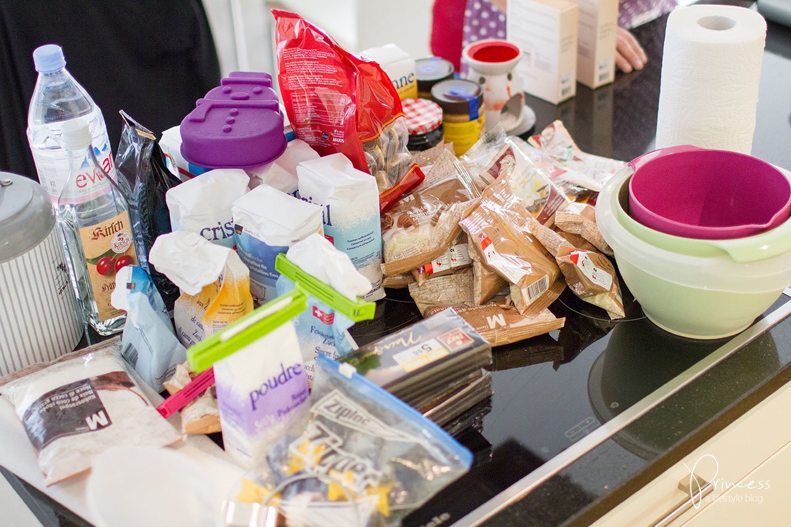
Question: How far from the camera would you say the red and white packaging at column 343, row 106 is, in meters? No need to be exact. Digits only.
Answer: 1.5

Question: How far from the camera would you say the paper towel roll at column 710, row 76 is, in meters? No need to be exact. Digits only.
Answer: 1.5

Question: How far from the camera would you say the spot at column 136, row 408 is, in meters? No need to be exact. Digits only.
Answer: 1.3

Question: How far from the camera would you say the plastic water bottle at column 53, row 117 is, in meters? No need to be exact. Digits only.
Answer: 1.4

